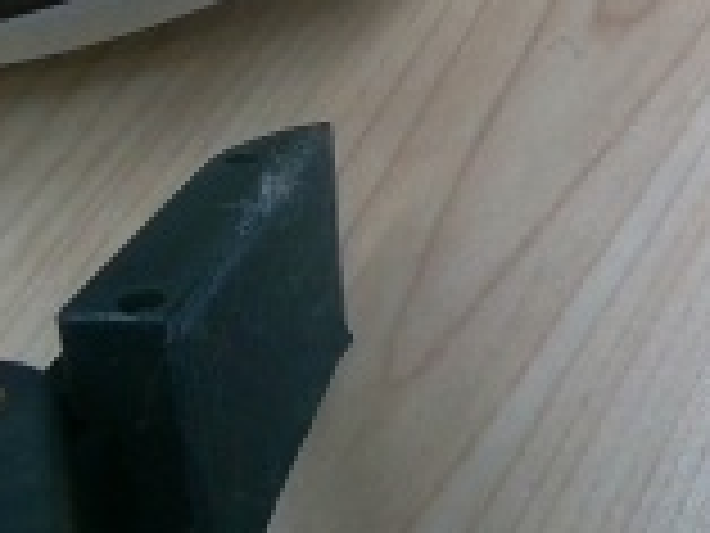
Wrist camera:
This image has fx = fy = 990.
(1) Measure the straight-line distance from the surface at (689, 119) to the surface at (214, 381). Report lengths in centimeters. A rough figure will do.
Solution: About 6 cm.
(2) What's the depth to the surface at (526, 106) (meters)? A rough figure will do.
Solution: About 0.11 m.
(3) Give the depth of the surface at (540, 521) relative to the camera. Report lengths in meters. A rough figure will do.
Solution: About 0.10 m.
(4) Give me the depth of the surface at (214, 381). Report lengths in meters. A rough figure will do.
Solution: About 0.07 m.
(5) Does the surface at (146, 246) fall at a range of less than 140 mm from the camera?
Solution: Yes.
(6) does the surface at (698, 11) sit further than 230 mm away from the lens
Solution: No.
